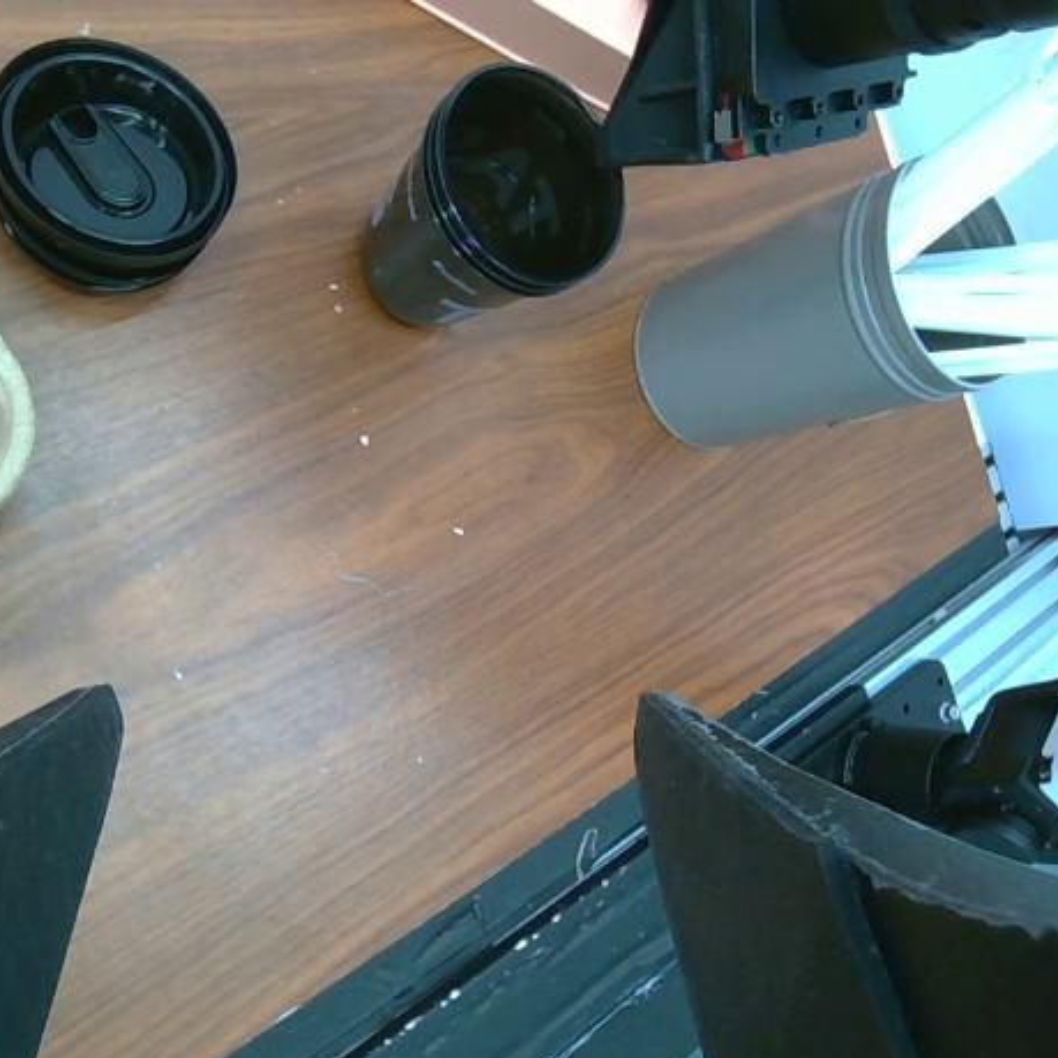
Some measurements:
Sweeping your eyes across this photo in one direction, from which side, left or right, should you start so that the cup is seen before the lid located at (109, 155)? right
Going sideways from the left border of the picture to the lid, would the path cross the cup's horizontal position? no
